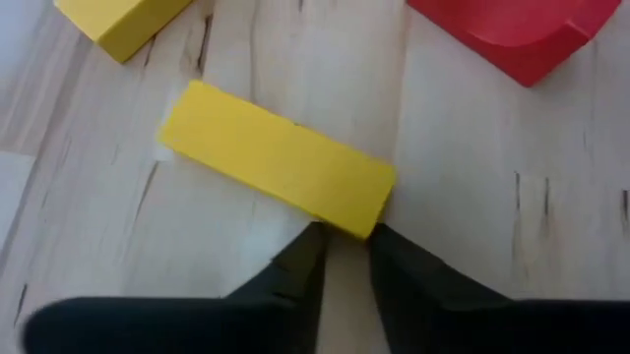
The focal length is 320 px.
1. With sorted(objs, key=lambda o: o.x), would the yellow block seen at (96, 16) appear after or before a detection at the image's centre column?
before
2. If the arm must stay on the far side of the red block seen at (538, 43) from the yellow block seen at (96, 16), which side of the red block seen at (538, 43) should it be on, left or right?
right
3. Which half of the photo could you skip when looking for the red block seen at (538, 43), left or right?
left
